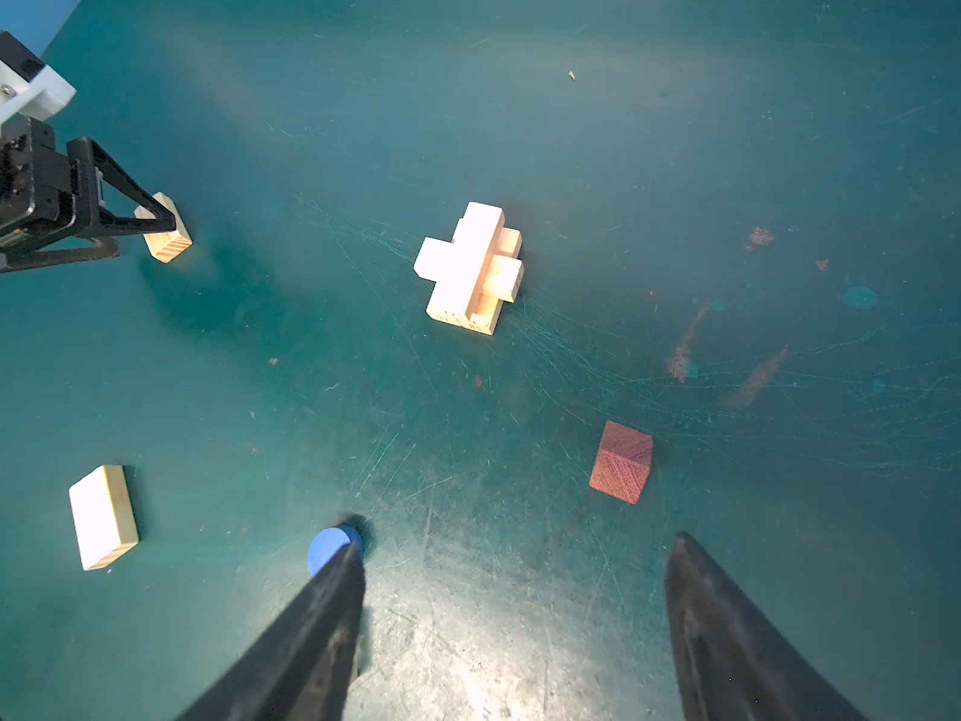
(1) Turn the photo upside down with a half-turn. Is the dark reddish-brown cube at (621, 461) then to the right or left of the wood block tower?
Solution: Left.
(2) Which way would a fan aimed from the wood block tower at the dark reddish-brown cube at (621, 461) push the air, left or right as seen by the camera?
Solution: Right.
(3) Adding atmospheric haze in post, where far objects fade toward gray, which of the dark reddish-brown cube at (621, 461) or the tan bar would keep more of its original color?
Solution: The dark reddish-brown cube.
(4) If a banner gradually covered the image from the top down, which of the wood block tower or the dark reddish-brown cube at (621, 461) would be hidden first?
Solution: The wood block tower.
(5) To close up the packing gap between the gripper and the tan bar, which direction should the tan bar be pushed, as seen from the camera, right or left?
Solution: Right.
(6) If the two were slid sideways, each keeping its distance from the camera, until they overlapped in the picture, which of the tan bar or the dark reddish-brown cube at (621, 461) would be on top?
Solution: The dark reddish-brown cube.
